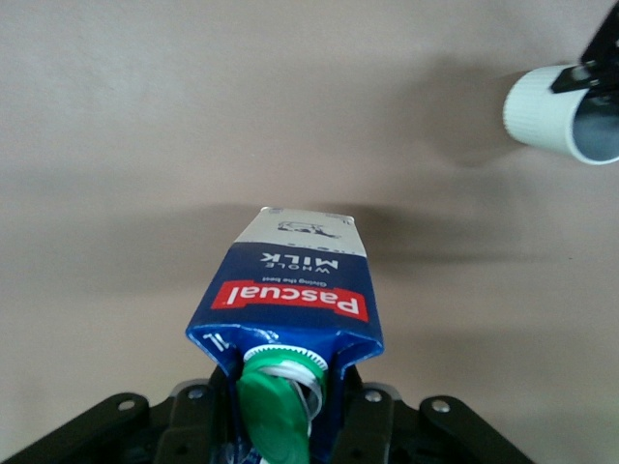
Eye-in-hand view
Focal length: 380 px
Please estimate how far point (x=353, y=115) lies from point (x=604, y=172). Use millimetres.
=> 293
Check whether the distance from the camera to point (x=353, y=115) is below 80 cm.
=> Yes.
